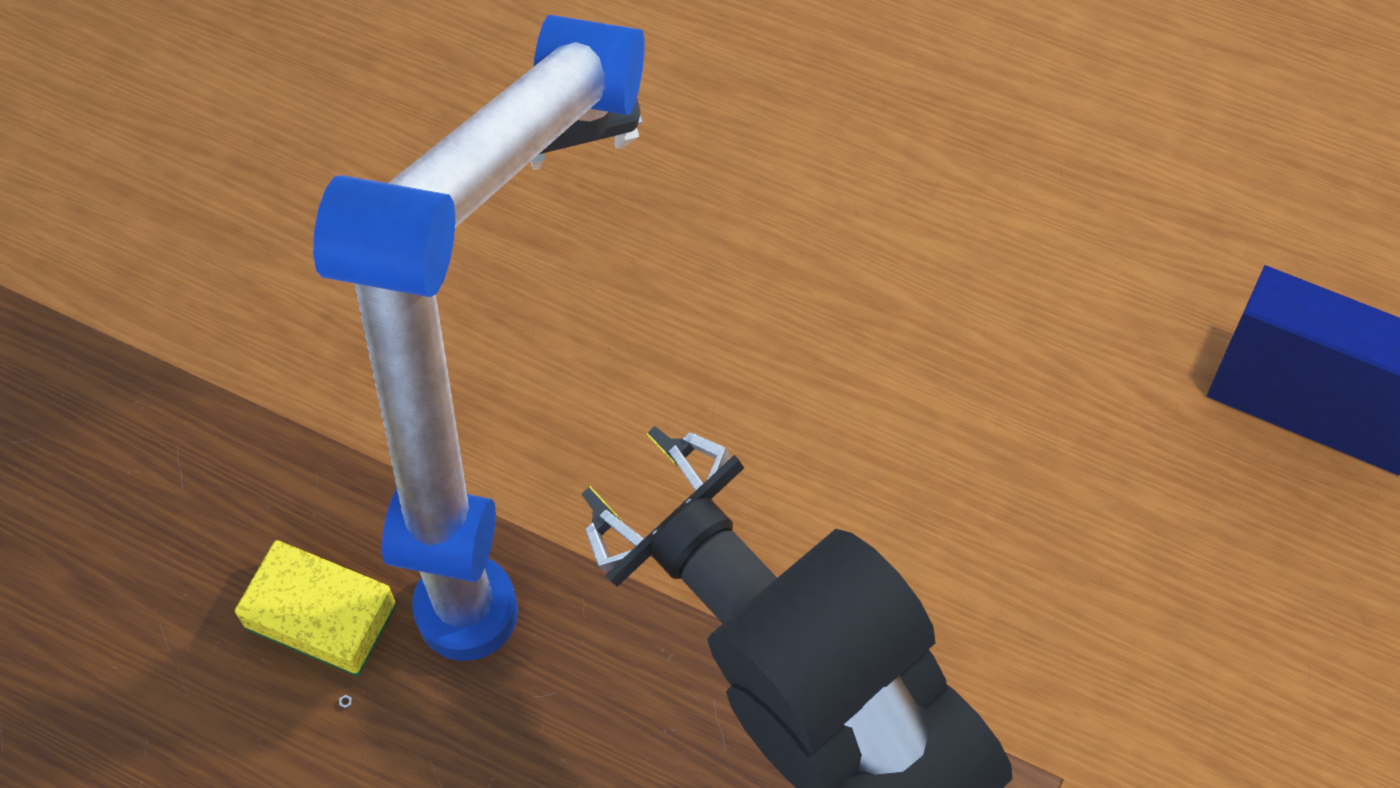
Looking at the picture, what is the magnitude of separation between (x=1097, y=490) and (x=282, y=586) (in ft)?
4.037

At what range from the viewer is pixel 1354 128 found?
2.765 metres

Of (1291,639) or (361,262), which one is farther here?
(1291,639)

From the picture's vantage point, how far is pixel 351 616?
5.312 feet

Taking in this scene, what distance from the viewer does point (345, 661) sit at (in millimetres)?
1608

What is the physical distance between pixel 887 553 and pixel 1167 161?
723 millimetres

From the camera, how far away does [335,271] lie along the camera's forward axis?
121.0 cm

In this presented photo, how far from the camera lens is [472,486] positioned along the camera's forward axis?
8.322 feet

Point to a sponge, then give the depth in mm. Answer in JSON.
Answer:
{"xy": [316, 607], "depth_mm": 1623}

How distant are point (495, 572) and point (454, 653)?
7.5 centimetres

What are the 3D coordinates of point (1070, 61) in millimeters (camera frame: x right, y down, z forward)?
(534, -480, 2829)

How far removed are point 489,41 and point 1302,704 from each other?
145.4 centimetres

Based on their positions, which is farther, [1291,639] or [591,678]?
[1291,639]

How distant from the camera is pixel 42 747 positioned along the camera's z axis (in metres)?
1.615

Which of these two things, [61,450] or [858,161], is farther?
[858,161]

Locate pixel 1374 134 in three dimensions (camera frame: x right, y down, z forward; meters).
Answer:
(0.949, -0.365, 2.760)

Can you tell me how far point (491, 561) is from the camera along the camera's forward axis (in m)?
1.648

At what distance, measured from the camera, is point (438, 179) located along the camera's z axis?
124.8 centimetres
